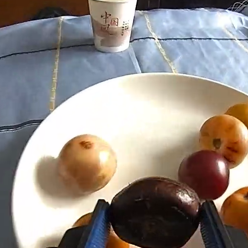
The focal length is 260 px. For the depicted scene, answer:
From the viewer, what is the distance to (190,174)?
0.589 ft

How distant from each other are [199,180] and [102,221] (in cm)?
9.5

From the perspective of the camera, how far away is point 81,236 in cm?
9.2

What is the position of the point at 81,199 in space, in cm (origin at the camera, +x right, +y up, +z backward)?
(-3.5, -5.9, -19.3)

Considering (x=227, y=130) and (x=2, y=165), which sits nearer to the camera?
(x=227, y=130)

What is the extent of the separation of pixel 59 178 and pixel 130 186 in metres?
0.10

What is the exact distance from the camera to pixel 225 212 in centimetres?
16.1

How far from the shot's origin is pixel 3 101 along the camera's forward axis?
292 millimetres

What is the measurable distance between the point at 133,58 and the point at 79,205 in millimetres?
237

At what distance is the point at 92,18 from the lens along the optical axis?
13.47 inches

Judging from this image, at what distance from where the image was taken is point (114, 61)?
1.159ft

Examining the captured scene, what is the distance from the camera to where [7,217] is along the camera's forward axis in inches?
7.36

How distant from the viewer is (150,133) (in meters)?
0.24

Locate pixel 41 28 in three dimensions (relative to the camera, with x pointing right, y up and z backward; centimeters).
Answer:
(-15.3, 17.3, -42.6)

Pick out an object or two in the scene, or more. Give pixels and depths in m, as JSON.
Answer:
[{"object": "dark purple wrinkled fruit", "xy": [156, 219], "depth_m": 0.106}, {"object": "white plate", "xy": [142, 103], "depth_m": 0.261}, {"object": "paper cup", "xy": [113, 20], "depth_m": 0.332}]

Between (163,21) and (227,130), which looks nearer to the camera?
(227,130)

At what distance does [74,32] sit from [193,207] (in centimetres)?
38.2

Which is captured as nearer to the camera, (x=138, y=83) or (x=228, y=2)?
(x=138, y=83)
